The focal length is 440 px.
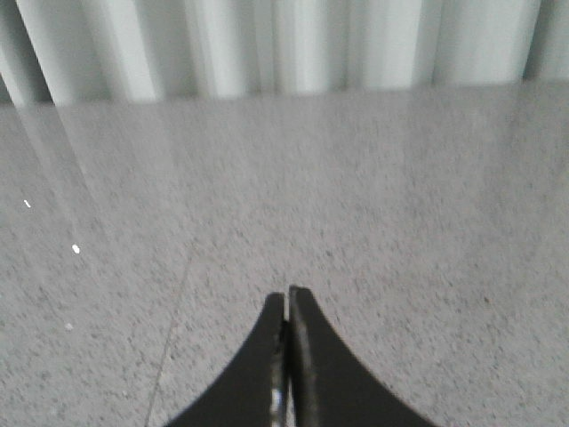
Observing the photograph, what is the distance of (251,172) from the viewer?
0.501 meters

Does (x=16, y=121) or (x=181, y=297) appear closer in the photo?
(x=181, y=297)

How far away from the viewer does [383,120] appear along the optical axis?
0.594 meters

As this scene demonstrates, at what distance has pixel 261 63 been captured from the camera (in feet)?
2.163

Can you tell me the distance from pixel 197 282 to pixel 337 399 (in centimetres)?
30.9

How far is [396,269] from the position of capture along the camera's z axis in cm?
36.4

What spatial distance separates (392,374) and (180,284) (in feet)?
0.587

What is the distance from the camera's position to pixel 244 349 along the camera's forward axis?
3.33 inches

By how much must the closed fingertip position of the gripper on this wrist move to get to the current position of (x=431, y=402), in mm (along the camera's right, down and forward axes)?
(89, 90, 155)

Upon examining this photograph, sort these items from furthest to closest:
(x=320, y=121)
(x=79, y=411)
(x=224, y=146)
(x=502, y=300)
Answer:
(x=320, y=121), (x=224, y=146), (x=502, y=300), (x=79, y=411)

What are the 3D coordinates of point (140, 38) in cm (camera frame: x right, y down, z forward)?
(-19.7, -22.8, 61.3)

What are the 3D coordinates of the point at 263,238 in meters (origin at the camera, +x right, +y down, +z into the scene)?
(-0.017, 0.033, 0.404)

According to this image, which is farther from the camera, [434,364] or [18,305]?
[18,305]

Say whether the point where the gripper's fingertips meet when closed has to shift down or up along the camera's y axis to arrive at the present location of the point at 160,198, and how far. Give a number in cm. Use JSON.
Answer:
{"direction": "up", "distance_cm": 3.7}

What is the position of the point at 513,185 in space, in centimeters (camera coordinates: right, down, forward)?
(23.9, -1.8, 45.6)

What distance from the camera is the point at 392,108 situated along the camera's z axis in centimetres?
62.1

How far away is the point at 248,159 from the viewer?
1.720 feet

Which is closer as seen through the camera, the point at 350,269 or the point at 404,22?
the point at 350,269

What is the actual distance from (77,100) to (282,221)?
1.469 ft

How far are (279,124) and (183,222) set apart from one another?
22.8cm

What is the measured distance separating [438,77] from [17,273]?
624mm

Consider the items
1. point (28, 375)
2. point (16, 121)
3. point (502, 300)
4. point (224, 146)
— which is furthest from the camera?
point (16, 121)

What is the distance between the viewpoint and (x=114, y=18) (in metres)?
0.610

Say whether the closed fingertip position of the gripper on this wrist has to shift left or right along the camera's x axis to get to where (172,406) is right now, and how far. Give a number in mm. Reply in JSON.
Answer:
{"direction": "left", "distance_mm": 72}

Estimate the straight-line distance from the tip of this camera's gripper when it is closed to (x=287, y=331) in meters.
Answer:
0.026

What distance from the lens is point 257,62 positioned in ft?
2.154
